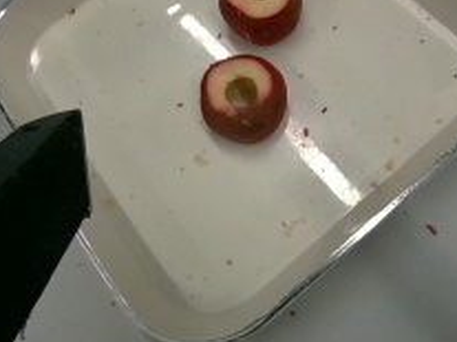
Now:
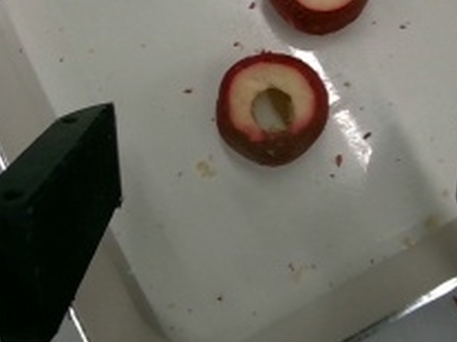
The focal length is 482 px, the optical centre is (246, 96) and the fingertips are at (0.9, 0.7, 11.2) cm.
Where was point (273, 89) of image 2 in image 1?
[239, 79]
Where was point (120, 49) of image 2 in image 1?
[124, 86]
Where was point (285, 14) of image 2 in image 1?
[242, 32]
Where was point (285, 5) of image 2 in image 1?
[239, 21]
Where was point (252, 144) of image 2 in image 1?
[230, 120]
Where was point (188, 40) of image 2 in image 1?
[175, 70]
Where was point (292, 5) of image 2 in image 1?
[243, 19]
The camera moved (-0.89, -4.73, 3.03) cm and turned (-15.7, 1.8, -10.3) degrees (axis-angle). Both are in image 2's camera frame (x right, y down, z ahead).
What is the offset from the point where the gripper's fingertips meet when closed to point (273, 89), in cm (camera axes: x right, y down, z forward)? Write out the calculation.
Same point in image 1: (239, 79)
Lens distortion: small
Corrected for the turn = (239, 79) rotated by (15.7, -1.8, 10.3) degrees = (239, -60)
Shift in y = -60 − 89 = -149 px
Pixels from centre = -60 − 96 = -156 px
Depth = (focal length × move down − pixels from centre × move ahead) ÷ shift = (482 × (-4.73) − (-156) × 3.03) ÷ (-149) = (-2279.86 − (-472.68)) ÷ (-149) = -1807.18 ÷ (-149) = 12.1 cm
Right of the camera = (x − centre x) × depth ÷ focal length = (273 − 246) × 12.1 ÷ 482 = 0.7 cm
Down from the camera = (y − centre y) × depth ÷ focal length = (89 − 96) × 12.1 ÷ 482 = -0.2 cm
From the fingertips = (right, down, depth) − fingertips = (0.7, -0.2, 12.1) − (0.9, 0.7, 11.2) = (-0.2, -0.9, 0.9) cm
Between the fingers? maybe
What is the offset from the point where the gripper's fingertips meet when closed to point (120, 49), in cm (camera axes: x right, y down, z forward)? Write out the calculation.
Same point in image 1: (124, 86)
Lens distortion: small
Corrected for the turn = (124, 86) rotated by (15.7, -1.8, 10.3) degrees = (117, -75)
Shift in y = -75 − 49 = -124 px
Pixels from centre = -75 − 96 = -171 px
Depth = (focal length × move down − pixels from centre × move ahead) ÷ shift = (482 × (-4.73) − (-171) × 3.03) ÷ (-124) = (-2279.86 − (-518.13)) ÷ (-124) = -1761.73 ÷ (-124) = 14.2 cm
Right of the camera = (x − centre x) × depth ÷ focal length = (120 − 246) × 14.2 ÷ 482 = -3.7 cm
Down from the camera = (y − centre y) × depth ÷ focal length = (49 − 96) × 14.2 ÷ 482 = -1.4 cm
From the fingertips = (right, down, depth) − fingertips = (-3.7, -1.4, 14.2) − (0.9, 0.7, 11.2) = (-4.6, -2.1, 3.0) cm
Between the fingers? no
